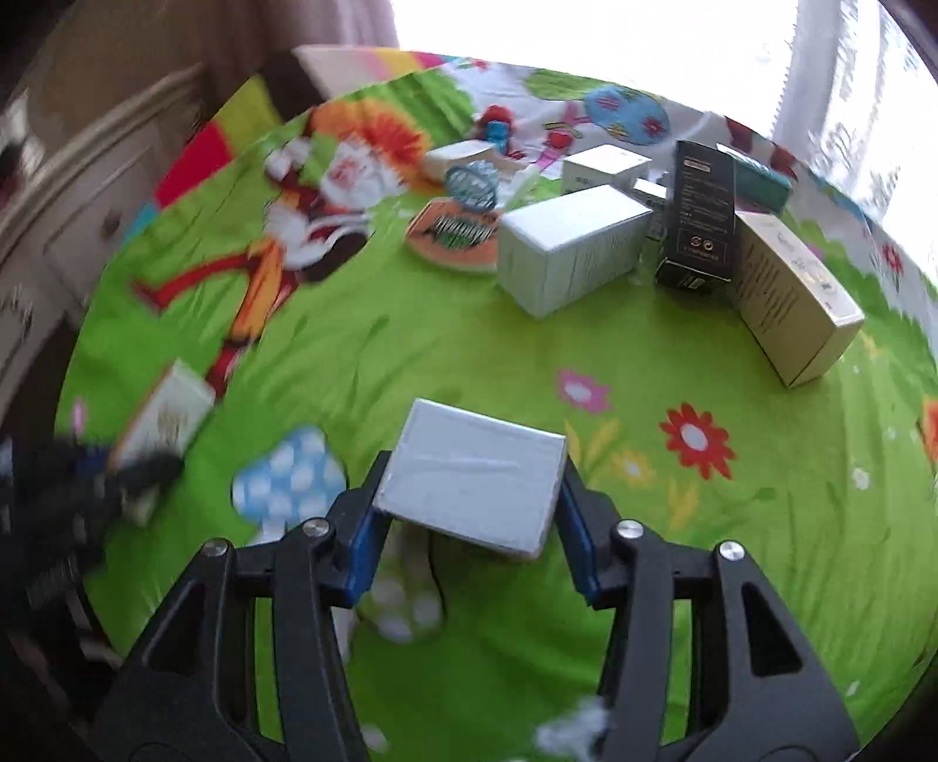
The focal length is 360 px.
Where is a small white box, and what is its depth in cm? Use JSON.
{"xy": [473, 477], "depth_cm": 8.5}
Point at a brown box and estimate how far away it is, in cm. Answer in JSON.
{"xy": [773, 274], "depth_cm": 13.8}
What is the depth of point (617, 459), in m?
0.134
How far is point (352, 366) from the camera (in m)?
0.154
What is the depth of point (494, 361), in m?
0.159
